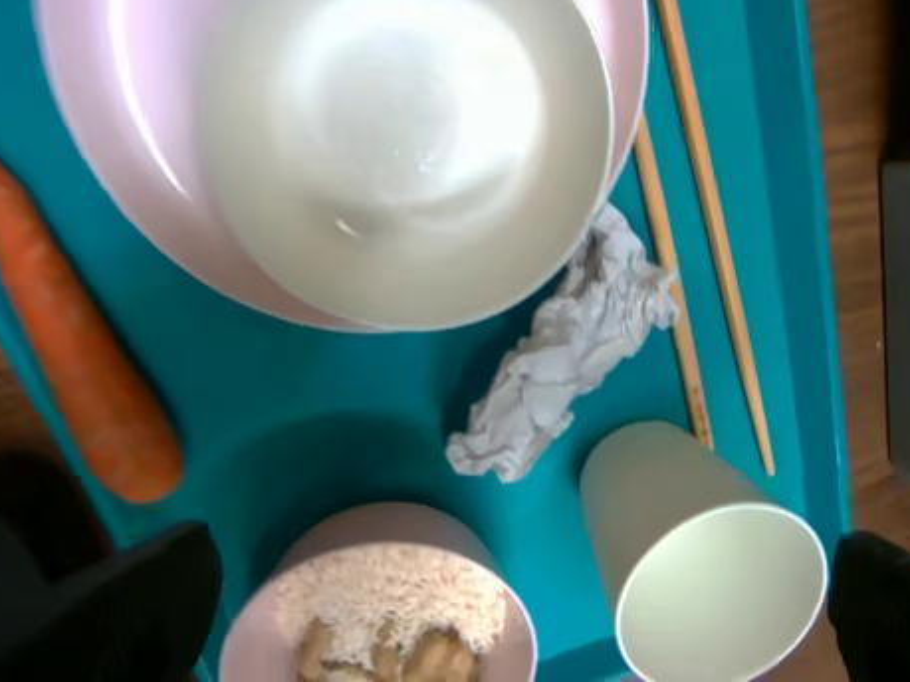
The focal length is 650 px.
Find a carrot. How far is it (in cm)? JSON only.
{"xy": [70, 355], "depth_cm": 21.4}
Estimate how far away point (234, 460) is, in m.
0.259
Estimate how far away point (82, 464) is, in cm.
23.4
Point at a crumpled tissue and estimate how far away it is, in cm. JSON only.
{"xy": [556, 355], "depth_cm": 22.3}
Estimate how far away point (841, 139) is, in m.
0.262
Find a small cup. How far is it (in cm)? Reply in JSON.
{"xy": [714, 562], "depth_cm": 25.5}
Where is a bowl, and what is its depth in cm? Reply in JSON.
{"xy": [395, 147], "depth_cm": 22.7}
